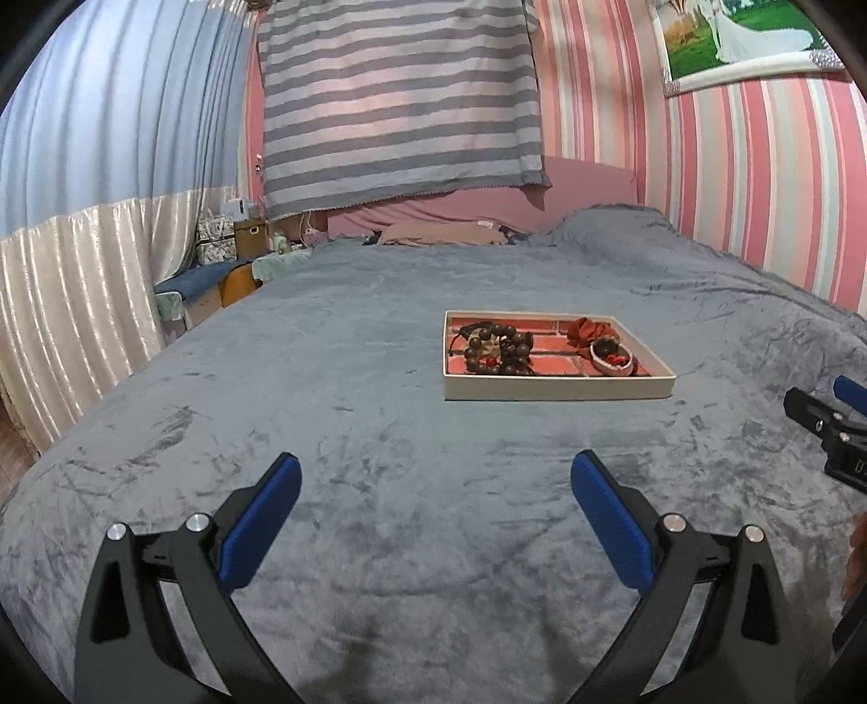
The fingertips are 142 mm off the bed.
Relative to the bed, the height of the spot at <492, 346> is 22 mm.
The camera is 231 mm above the bed.
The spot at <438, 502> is 0 mm above the bed.
